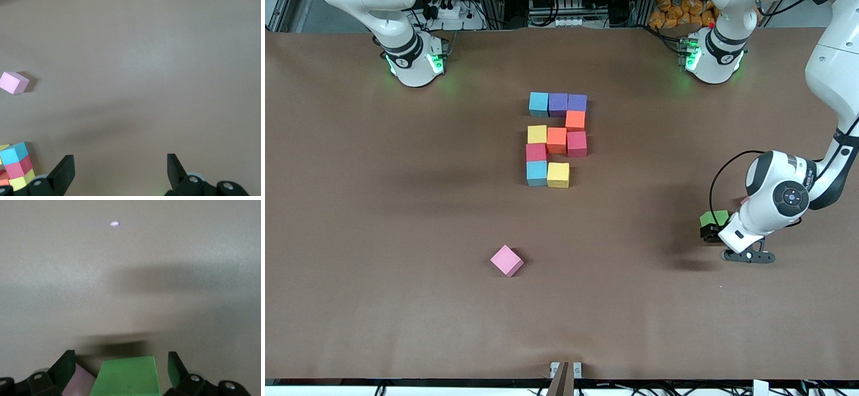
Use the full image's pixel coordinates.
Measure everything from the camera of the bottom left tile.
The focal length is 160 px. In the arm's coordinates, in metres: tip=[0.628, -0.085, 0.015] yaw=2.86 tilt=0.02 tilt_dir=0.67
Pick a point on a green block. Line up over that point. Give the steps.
Green block: at (126, 377)
Spot straight below the gripper: (123, 350)
Offset right in the picture ≈ 0.005 m
Offset up in the picture ≈ -0.012 m
Picture right, in the arm's axes = (cos(yaw), sin(yaw)) = (cos(2.86), sin(2.86)) = (-0.961, 0.278)
Picture up, in the arm's axes = (-sin(yaw), cos(yaw)) = (-0.278, -0.961)
Move = offset right × picture right + offset up × picture up = 0.005 × (-0.961, 0.278) + (-0.012) × (-0.278, -0.961) = (-0.001, 0.013) m
Goal = tip + move = (0.628, -0.085) + (-0.001, 0.013) = (0.627, -0.072) m
Distance to move = √((-0.001)² + 0.013²) = 0.013 m
Already lined up (within 0.02 m)? 0.013 < 0.02, so yes
